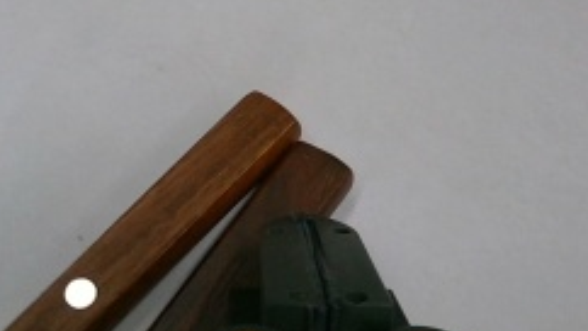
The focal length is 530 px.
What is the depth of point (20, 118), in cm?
12.9
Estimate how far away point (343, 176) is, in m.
0.104
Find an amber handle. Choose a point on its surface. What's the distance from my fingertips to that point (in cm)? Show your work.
Where the fingertips would meet: at (302, 261), depth ≈ 11.4 cm
Amber handle: at (59, 329), depth ≈ 9.8 cm
Forward = object depth − fingertip depth = 9.8 − 11.4 = -1.6 cm
Right of the fingertips ≈ -4.7 cm
Down from the fingertips ≈ 1.2 cm
Straight-line distance = √(forward² + right² + down²) = √((-1.6)² + (-4.7)² + 1.2²) = 5.1 cm
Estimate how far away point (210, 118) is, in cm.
13.3
